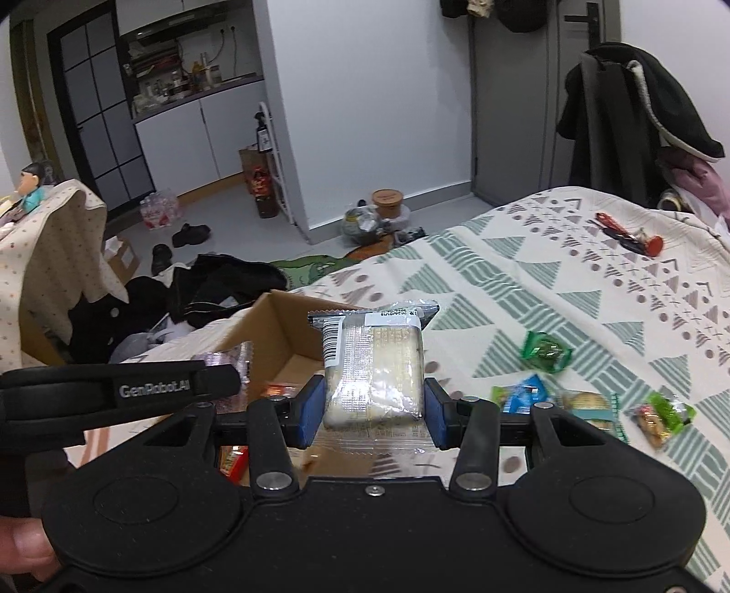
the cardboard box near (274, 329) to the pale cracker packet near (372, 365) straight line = 26.2 cm
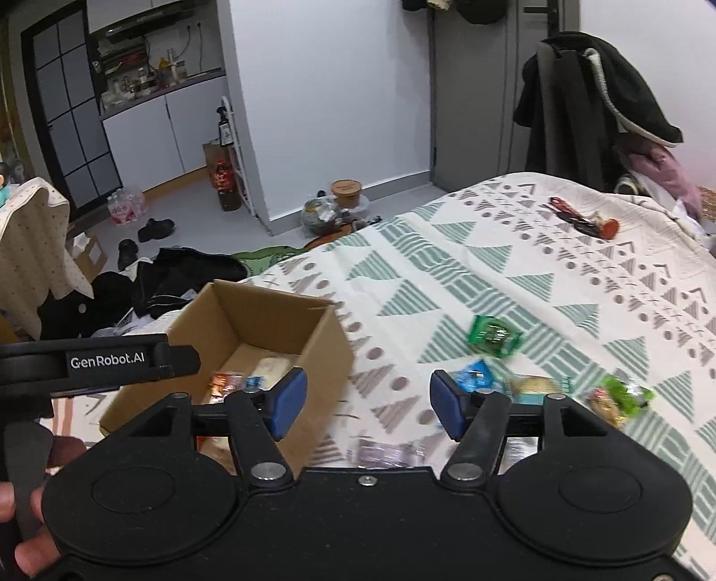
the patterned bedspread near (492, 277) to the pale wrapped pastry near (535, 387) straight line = 19.0 cm
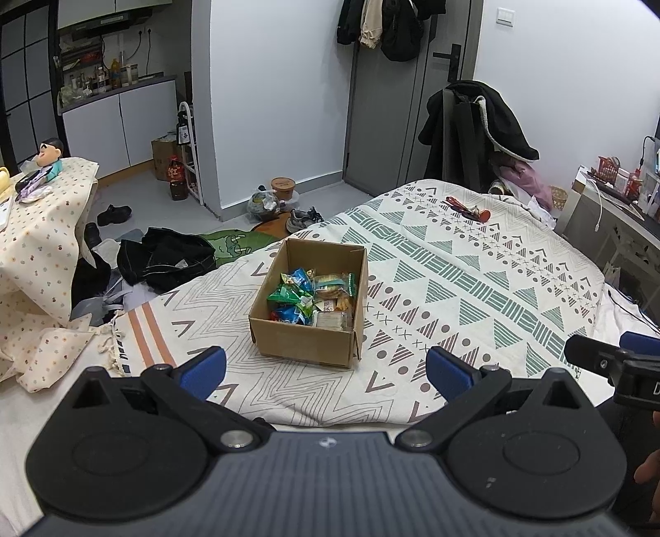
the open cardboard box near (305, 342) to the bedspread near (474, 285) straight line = 40.9 cm
